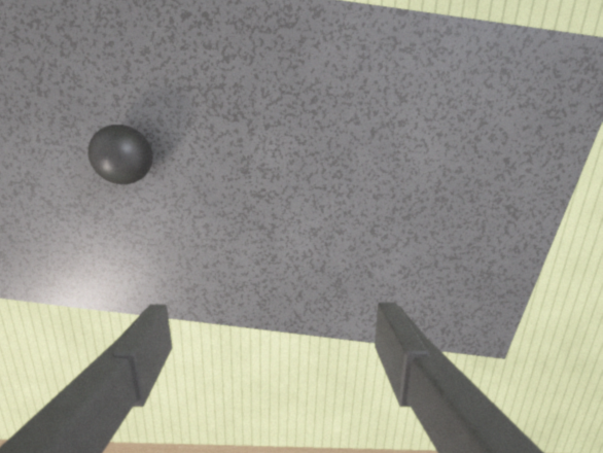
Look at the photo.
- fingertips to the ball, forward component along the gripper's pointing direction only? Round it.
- Roughly 0.11m.
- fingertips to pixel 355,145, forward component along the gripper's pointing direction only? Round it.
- Roughly 0.15m.
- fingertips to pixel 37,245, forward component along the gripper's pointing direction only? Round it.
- Roughly 0.15m.
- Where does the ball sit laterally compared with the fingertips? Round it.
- Should be 0.10m to the left.
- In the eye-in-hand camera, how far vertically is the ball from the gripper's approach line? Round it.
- About 0.05m up.
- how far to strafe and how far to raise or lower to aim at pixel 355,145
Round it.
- Approximately 0.06m to the right and 0.05m up.
